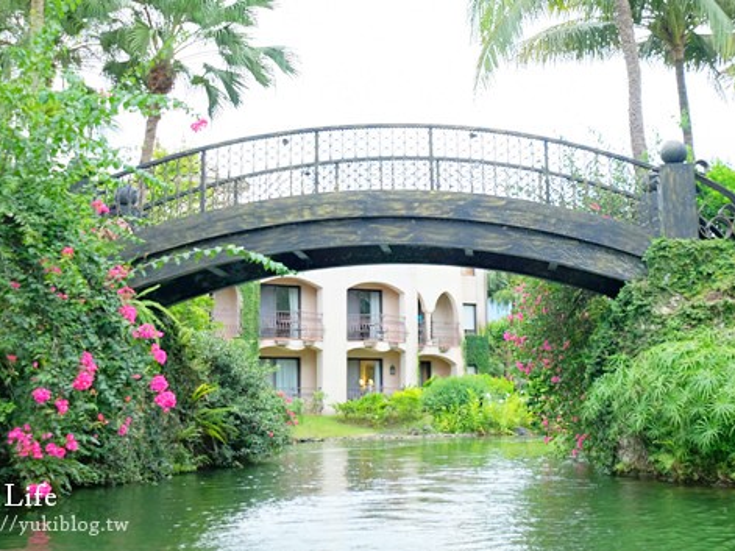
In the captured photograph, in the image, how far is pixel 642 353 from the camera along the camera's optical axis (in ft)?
39.5

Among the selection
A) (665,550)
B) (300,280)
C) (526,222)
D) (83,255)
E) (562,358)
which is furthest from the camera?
(300,280)

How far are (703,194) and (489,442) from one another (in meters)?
10.7

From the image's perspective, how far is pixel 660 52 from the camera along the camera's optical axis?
2455 centimetres

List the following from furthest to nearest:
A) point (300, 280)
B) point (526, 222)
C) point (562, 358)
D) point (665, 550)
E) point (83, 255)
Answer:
point (300, 280)
point (562, 358)
point (526, 222)
point (83, 255)
point (665, 550)

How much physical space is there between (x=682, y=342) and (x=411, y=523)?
469 cm

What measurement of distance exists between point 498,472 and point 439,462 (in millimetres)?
2750

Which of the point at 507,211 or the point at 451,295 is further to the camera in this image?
the point at 451,295

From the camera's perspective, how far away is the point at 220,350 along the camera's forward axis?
17.2 meters

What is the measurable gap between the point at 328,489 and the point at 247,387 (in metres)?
5.21

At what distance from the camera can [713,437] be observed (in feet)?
34.1

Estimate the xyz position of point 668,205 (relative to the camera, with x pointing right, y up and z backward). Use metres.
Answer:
(4.35, 1.02, -13.40)

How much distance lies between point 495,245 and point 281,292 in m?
24.3

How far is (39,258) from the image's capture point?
9127 mm

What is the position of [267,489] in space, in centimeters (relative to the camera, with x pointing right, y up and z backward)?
(-134, -289, -1287)

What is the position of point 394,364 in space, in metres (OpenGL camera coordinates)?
(1.13, -3.75, -39.82)

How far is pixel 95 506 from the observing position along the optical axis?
10.7m

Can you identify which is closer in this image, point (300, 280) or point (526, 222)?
point (526, 222)

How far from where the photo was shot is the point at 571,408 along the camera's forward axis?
15460mm

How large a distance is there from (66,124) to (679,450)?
7724 mm

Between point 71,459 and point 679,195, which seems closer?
point 71,459

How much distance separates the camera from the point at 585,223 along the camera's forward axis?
13.4 metres

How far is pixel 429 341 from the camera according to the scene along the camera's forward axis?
132 feet
